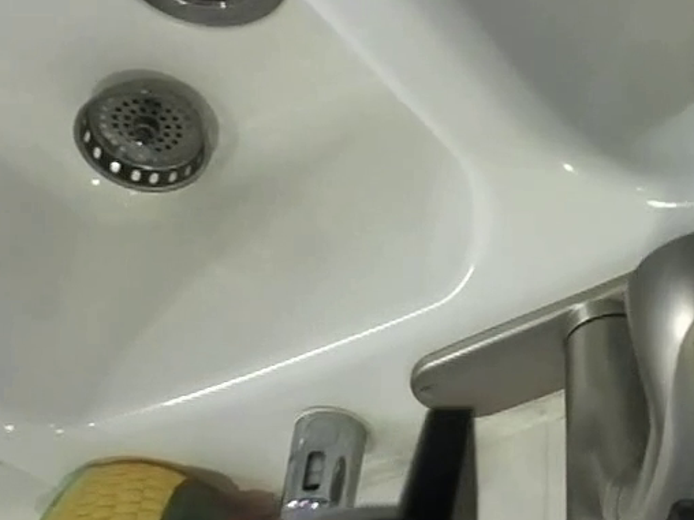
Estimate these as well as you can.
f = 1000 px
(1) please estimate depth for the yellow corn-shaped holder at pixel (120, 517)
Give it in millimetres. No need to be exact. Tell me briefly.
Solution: The depth is 635 mm.
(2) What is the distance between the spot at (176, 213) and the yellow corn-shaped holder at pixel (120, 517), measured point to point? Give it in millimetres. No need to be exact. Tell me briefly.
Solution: Approximately 214 mm.
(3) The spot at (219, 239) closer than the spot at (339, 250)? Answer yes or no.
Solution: No.
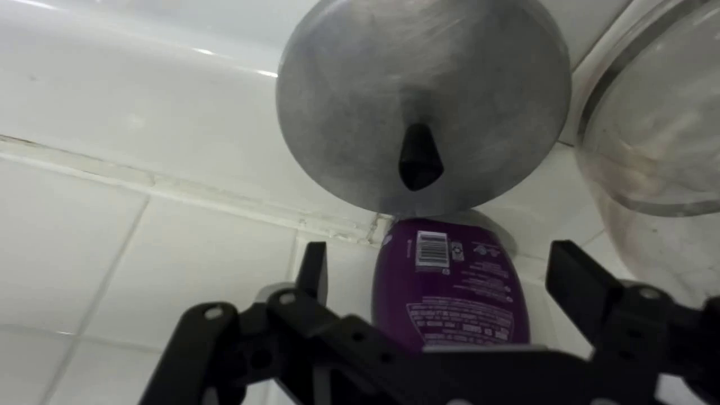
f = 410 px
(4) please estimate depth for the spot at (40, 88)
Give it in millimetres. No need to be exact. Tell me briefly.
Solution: The depth is 245 mm.
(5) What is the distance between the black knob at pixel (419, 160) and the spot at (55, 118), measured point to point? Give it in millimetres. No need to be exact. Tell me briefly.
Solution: Approximately 232 mm.
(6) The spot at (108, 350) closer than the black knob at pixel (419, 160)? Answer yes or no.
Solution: No.
